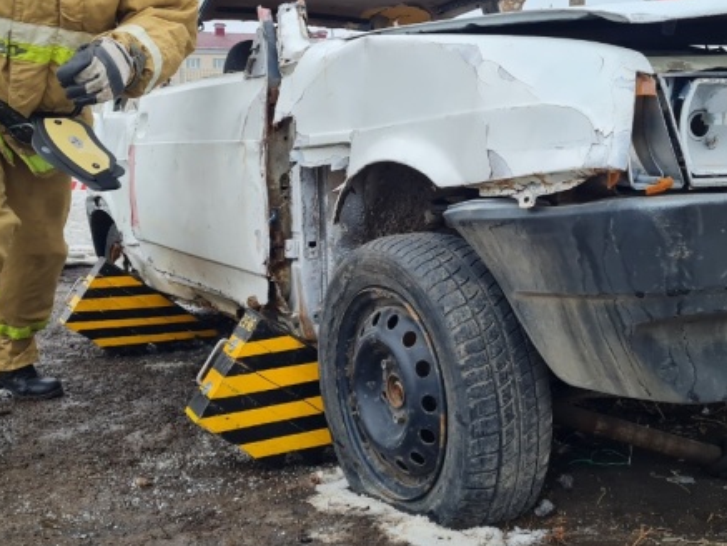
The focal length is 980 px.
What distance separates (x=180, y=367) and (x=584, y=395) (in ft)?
8.20

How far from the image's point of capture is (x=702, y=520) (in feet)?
8.07

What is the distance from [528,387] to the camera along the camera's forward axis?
2189 millimetres

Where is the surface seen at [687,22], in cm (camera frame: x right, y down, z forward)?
(72, -56, 217)

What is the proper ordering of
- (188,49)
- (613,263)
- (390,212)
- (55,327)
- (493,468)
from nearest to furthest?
(613,263) < (493,468) < (390,212) < (188,49) < (55,327)

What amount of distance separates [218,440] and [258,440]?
408mm

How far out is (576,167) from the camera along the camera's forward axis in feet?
6.15

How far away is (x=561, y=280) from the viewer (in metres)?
1.94

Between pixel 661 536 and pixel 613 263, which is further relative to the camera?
pixel 661 536

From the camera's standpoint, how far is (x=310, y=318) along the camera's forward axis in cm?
294

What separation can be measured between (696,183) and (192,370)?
3.01 metres

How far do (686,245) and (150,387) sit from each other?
286 cm

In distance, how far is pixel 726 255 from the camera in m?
1.79

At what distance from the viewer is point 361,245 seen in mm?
2741

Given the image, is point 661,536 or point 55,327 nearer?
point 661,536

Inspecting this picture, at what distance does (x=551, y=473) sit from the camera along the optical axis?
9.00 feet

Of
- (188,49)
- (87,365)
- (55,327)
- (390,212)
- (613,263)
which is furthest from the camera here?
(55,327)

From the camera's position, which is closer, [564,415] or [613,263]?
[613,263]

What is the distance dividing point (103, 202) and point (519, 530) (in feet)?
10.9

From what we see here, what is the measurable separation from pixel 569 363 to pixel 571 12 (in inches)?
28.3

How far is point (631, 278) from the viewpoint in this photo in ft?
5.95

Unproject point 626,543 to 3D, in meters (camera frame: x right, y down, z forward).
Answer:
(0.61, 0.63, 2.31)

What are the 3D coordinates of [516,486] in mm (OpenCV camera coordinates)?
(348, 487, 2257)
